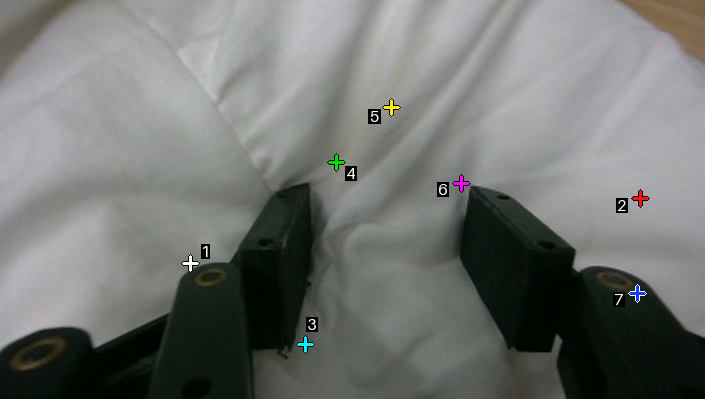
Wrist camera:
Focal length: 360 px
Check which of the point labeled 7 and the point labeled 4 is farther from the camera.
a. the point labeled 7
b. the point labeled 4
b
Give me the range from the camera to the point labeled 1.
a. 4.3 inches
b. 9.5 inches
a
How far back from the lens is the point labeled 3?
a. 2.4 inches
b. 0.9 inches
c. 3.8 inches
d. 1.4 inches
c
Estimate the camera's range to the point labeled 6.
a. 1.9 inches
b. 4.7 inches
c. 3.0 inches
b
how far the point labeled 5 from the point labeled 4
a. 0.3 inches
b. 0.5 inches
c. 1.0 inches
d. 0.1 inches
c
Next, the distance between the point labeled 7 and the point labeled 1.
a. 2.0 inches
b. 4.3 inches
b
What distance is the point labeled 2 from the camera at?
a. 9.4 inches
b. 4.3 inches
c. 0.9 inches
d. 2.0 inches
b
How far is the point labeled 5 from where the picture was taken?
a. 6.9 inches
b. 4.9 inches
b
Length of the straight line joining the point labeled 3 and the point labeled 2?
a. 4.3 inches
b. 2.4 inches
a
